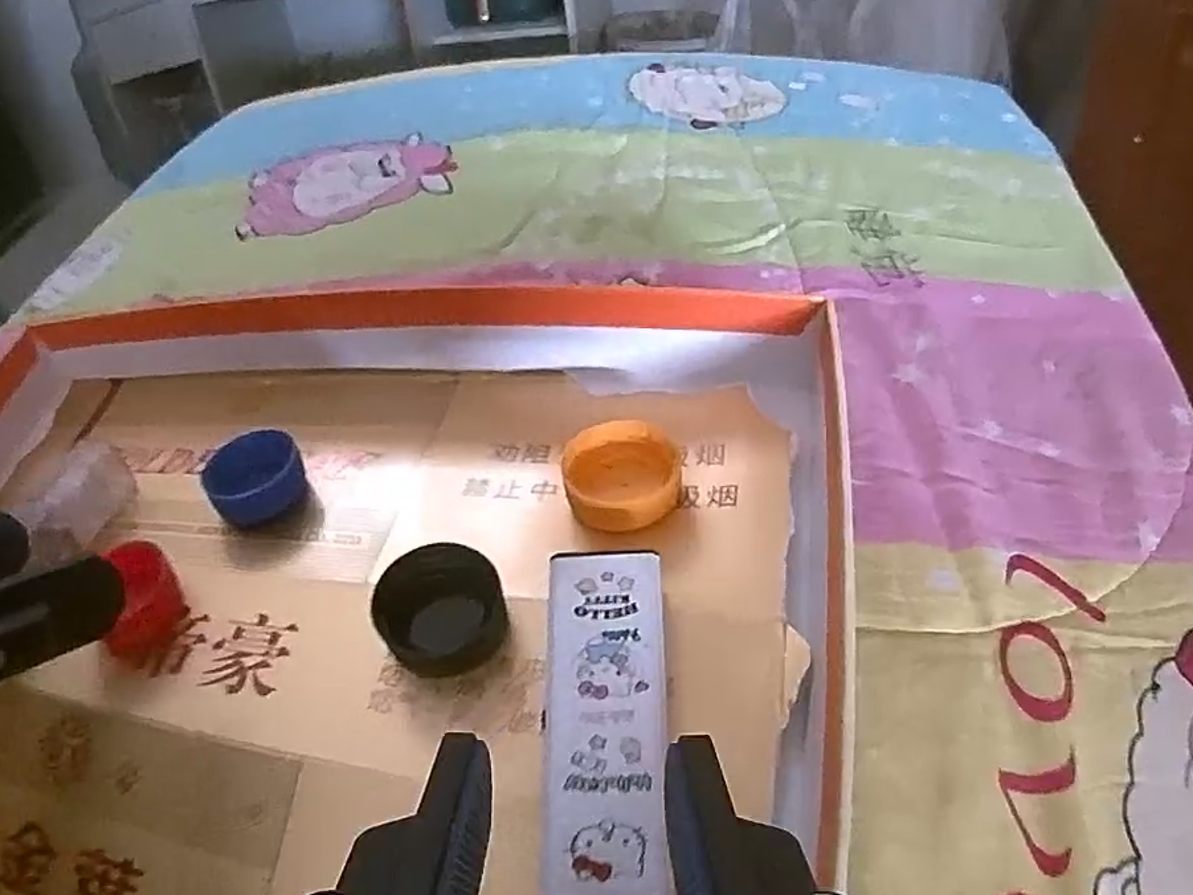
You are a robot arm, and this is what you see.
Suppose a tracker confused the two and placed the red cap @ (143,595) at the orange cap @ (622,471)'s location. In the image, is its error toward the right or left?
right
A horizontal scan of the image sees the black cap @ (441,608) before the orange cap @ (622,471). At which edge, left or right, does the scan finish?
right
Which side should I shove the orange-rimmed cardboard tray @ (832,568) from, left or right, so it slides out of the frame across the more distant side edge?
right
